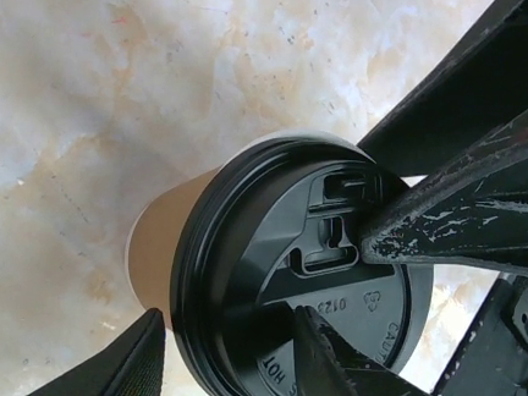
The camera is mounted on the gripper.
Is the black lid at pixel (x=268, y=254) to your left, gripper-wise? no
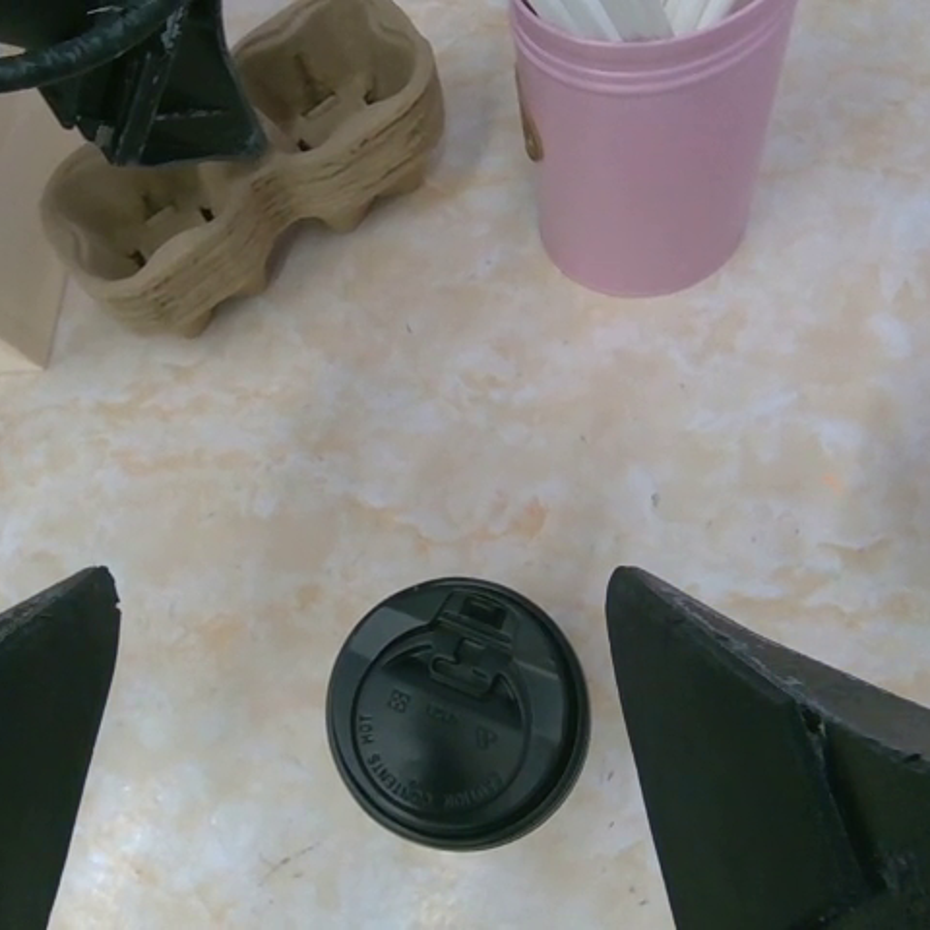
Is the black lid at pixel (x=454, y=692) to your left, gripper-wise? no
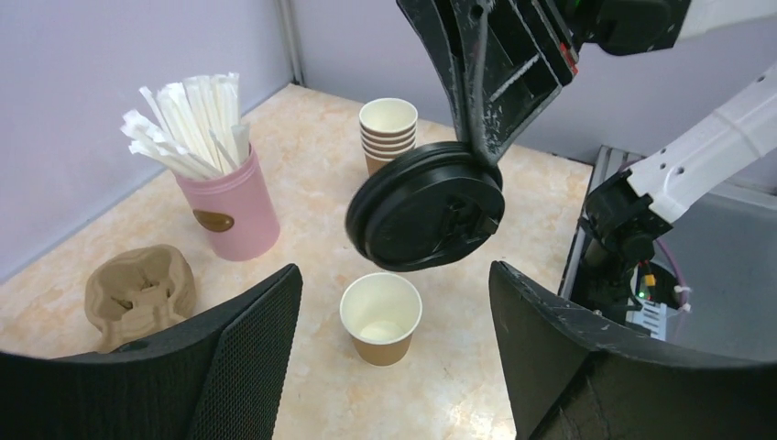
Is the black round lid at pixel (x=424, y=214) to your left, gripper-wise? no
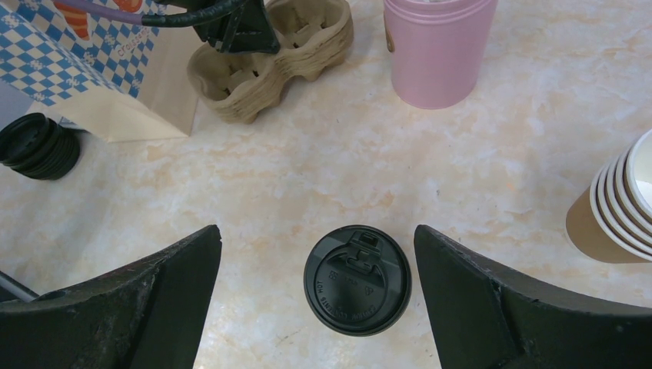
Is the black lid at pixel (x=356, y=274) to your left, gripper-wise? no
